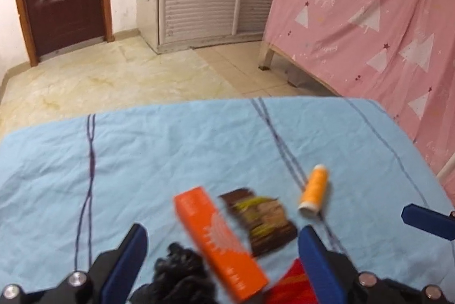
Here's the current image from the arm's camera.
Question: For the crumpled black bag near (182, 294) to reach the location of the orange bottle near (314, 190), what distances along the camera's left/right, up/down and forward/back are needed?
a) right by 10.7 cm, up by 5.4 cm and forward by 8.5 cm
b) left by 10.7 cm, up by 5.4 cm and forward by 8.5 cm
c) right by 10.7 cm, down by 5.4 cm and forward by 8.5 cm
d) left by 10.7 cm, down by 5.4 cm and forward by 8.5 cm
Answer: a

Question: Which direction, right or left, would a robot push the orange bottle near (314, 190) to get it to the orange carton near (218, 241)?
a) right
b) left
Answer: b

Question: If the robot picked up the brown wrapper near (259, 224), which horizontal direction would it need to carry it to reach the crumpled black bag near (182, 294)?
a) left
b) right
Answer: a

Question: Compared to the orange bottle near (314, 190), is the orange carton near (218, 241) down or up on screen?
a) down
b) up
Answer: a

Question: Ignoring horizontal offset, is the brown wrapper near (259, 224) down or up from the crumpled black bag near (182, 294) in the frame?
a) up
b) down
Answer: a

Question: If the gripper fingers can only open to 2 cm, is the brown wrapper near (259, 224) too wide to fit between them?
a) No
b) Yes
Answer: b

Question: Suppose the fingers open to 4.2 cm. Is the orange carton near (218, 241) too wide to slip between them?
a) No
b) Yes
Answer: a

